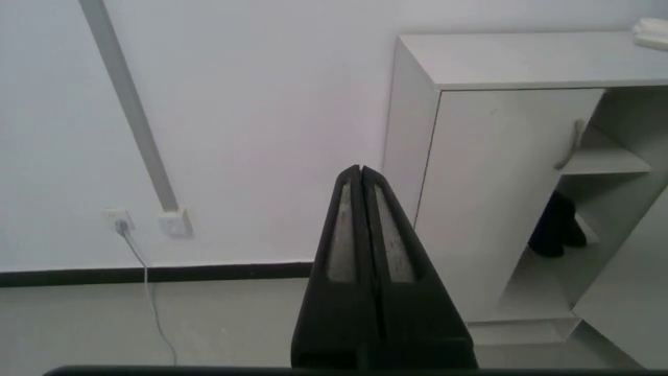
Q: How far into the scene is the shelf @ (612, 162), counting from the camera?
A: Roughly 68.1 centimeters from the viewpoint.
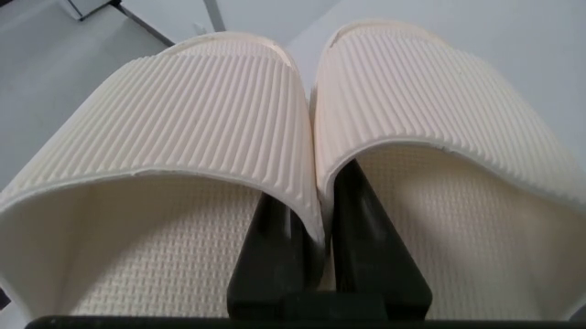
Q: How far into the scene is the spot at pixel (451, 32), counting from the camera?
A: Roughly 35.8 centimeters from the viewpoint.
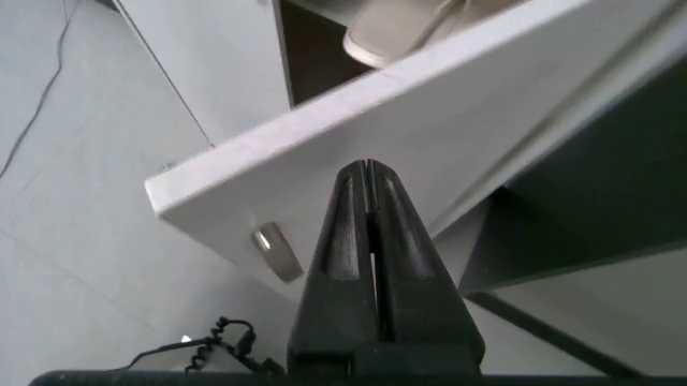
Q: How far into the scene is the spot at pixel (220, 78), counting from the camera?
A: Roughly 58.8 centimeters from the viewpoint.
